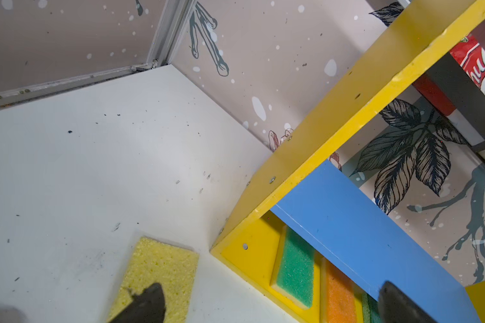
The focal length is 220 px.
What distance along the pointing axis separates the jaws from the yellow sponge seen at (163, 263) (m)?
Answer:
0.123 m or so.
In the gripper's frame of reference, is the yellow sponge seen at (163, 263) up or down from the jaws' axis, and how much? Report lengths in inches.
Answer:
The up/down move of the end effector in its own frame that lines it up with the yellow sponge seen at (163, 263) is 4.9 in down.
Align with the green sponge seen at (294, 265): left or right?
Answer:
Right, as far as I can tell.
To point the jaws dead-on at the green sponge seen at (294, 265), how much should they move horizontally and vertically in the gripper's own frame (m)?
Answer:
To line the gripper up with the green sponge seen at (294, 265) in its own frame, it should move 0.043 m right and 0.210 m down.
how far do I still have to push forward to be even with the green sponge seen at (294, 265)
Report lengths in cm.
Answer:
19.3 cm more.
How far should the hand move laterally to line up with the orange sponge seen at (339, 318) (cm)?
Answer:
For the orange sponge seen at (339, 318): 11.5 cm right.
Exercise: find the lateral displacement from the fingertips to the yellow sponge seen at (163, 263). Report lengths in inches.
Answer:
Probably 4.9 in left.
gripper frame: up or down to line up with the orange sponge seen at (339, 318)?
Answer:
To aim directly at the orange sponge seen at (339, 318), the end effector must shift, in its own frame, down.
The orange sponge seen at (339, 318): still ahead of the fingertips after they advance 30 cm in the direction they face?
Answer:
no
